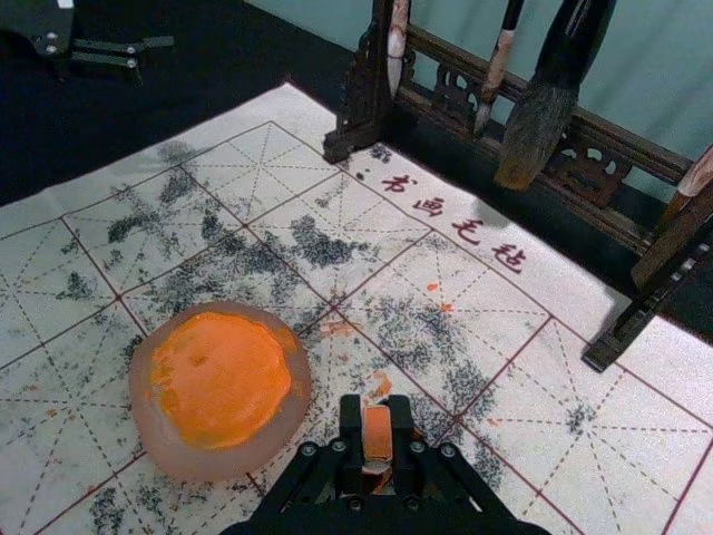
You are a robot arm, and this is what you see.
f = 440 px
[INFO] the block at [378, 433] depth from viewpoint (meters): 0.145
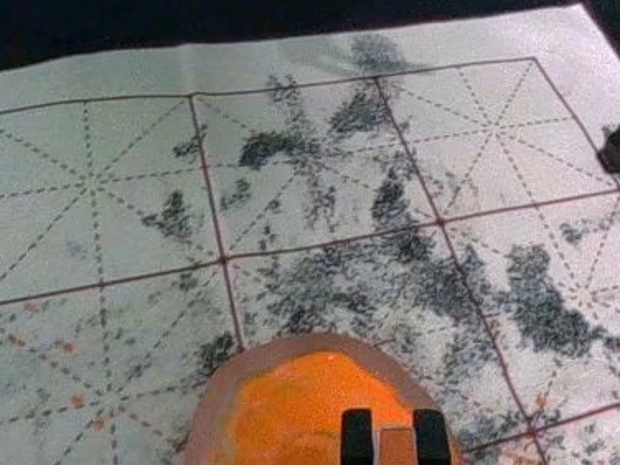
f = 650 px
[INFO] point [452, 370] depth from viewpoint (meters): 0.252
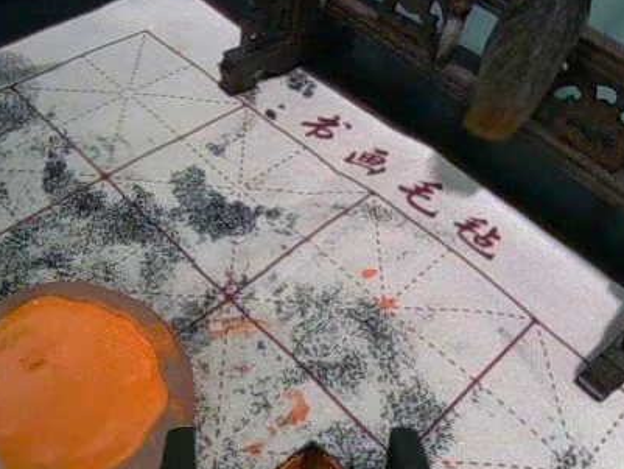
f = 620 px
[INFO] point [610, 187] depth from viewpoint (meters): 0.269
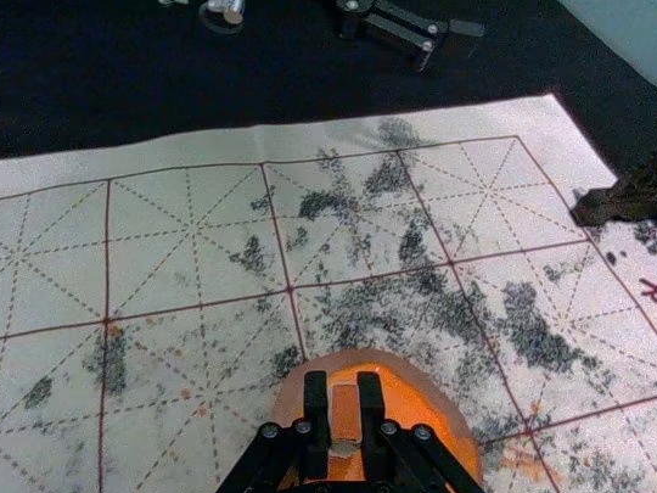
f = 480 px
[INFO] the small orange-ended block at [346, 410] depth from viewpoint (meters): 0.149
